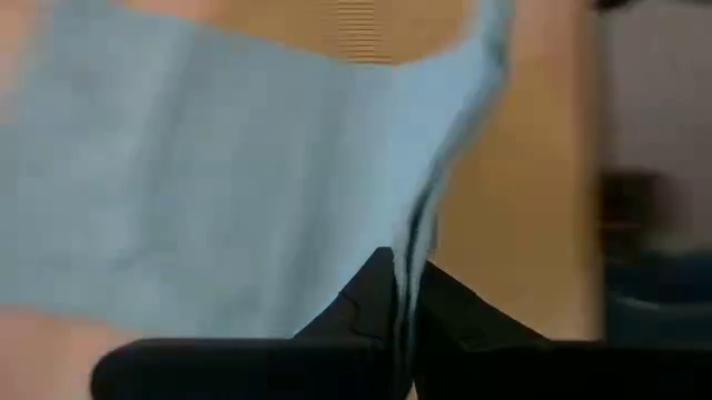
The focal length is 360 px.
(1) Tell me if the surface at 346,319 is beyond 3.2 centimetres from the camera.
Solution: Yep.
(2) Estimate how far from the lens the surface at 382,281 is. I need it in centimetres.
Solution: 8.1 centimetres.
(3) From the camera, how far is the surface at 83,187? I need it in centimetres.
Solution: 24.9 centimetres.
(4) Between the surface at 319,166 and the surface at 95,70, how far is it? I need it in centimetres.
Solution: 18.4 centimetres.
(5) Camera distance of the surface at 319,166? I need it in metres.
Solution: 0.276 metres.
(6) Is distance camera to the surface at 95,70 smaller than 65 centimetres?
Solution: Yep.
